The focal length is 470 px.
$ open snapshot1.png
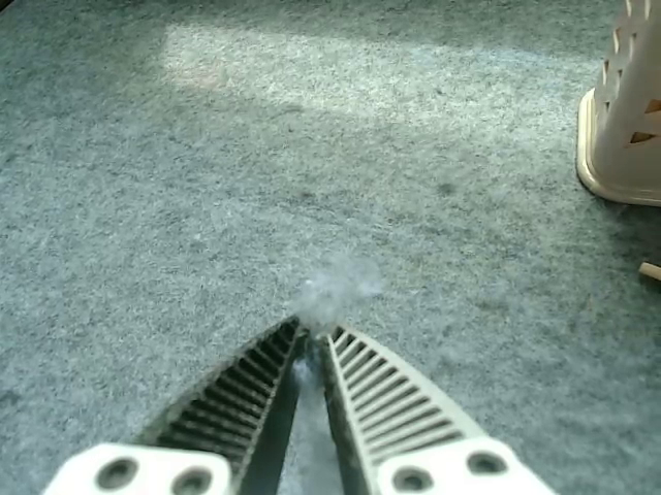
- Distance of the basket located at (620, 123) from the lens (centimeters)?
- About 17.9 centimeters.
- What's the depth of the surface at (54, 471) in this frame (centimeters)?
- About 18.3 centimeters.
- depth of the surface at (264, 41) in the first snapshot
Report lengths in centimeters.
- About 31.5 centimeters.
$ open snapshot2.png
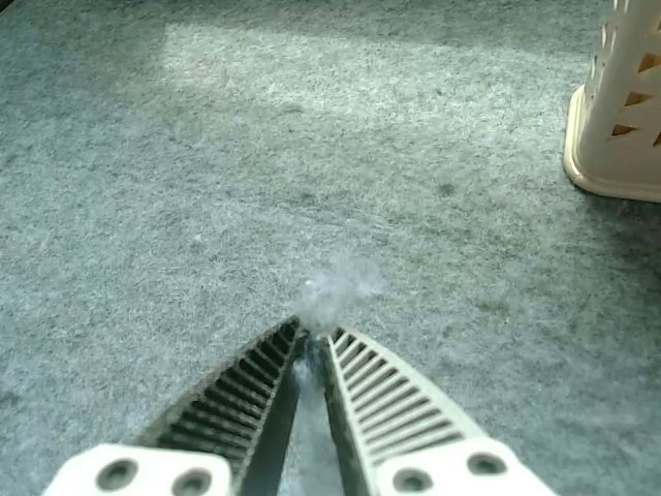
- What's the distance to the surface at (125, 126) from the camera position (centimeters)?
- About 29.2 centimeters.
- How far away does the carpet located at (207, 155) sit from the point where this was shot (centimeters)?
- About 26.5 centimeters.
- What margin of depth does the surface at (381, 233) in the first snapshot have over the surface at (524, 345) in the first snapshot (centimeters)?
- About 3.8 centimeters.
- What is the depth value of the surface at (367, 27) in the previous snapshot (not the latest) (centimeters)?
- About 30.3 centimeters.
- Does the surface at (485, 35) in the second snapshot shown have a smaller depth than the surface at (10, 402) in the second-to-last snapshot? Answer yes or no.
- No.
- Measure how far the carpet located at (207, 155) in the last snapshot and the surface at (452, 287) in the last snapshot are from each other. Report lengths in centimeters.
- About 15.5 centimeters.
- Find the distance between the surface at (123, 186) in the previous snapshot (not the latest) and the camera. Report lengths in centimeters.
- About 26.3 centimeters.
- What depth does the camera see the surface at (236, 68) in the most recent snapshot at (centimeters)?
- About 30.4 centimeters.
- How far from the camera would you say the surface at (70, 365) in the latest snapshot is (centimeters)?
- About 20.8 centimeters.
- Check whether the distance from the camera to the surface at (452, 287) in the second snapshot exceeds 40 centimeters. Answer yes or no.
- No.
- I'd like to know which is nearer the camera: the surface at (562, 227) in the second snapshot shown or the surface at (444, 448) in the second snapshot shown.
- The surface at (444, 448) in the second snapshot shown.
